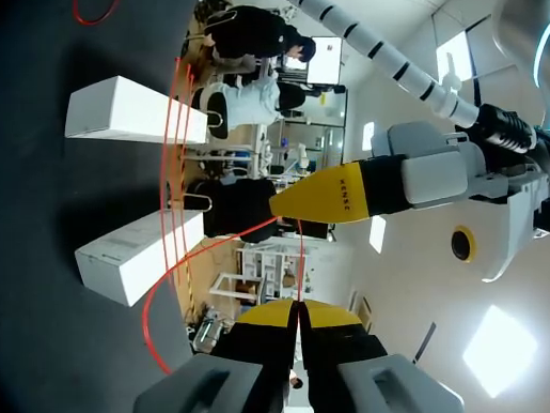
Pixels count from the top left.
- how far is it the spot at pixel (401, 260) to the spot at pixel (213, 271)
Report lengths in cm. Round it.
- 269 centimeters.
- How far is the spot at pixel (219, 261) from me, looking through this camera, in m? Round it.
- 3.48 meters.
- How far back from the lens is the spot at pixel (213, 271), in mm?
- 3165 millimeters.
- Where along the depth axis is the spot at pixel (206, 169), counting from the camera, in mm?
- 2635 millimeters.
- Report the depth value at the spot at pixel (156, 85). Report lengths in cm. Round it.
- 38 centimeters.
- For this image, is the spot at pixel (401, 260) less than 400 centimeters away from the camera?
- Yes.
